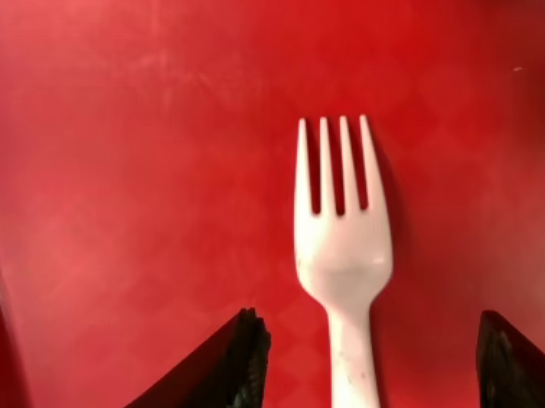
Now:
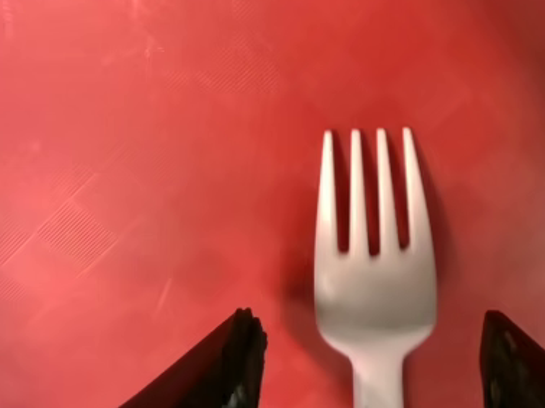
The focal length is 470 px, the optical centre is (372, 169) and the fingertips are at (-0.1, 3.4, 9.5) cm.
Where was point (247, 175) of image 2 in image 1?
[240, 156]
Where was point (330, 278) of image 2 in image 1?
[306, 236]
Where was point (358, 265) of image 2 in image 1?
[328, 224]
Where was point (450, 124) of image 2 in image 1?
[398, 111]
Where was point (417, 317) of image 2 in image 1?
[378, 268]
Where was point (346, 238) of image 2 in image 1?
[318, 202]
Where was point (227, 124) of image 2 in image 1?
[224, 116]
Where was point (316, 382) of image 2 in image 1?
[298, 334]
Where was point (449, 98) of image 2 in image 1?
[394, 91]
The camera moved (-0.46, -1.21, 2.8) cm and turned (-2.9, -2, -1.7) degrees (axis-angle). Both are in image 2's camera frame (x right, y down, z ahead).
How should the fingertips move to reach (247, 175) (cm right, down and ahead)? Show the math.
In image 1: (240, 156)
Lens distortion: small
Without the rotation = (240, 156) rotated by (2.9, 2, 1.7) degrees = (258, 129)
Parallax in y = 129 - 175 = -46 px
Pixels from centre = 129 - 169 = -40 px
Depth = (focal length * move down - pixels from centre * move ahead) / parallax = (470 * (-1.21) - (-40) * 2.8) / (-46) = (-568.7 - (-112)) / (-46) = -456.7 / (-46) = 9.9 cm
Right of the camera = (x - centre x) * depth / focal length = (247 - 372) * 9.9 / 470 = -2.6 cm
Down from the camera = (y - centre y) * depth / focal length = (175 - 169) * 9.9 / 470 = 0.1 cm
From the fingertips = (right, down, depth) - fingertips = (-2.6, 0.1, 9.9) - (-0.1, 3.4, 9.5) = (-2.5, -3.3, 0.4) cm
Would the fingertips close on that exact spot? no
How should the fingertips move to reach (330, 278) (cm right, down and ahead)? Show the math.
In image 1: (306, 236)
Lens distortion: small
Without the rotation = (306, 236) rotated by (2.9, 2, 1.7) degrees = (321, 210)
Parallax in y = 210 - 278 = -68 px
Pixels from centre = 210 - 169 = 41 px
Depth = (focal length * move down - pixels from centre * move ahead) / parallax = (470 * (-1.21) - 41 * 2.8) / (-68) = (-568.7 - 114.8) / (-68) = -683.5 / (-68) = 10.1 cm
Right of the camera = (x - centre x) * depth / focal length = (330 - 372) * 10.1 / 470 = -0.9 cm
Down from the camera = (y - centre y) * depth / focal length = (278 - 169) * 10.1 / 470 = 2.3 cm
From the fingertips = (right, down, depth) - fingertips = (-0.9, 2.3, 10.1) - (-0.1, 3.4, 9.5) = (-0.8, -1.1, 0.6) cm
Would the fingertips close on that exact spot? maybe
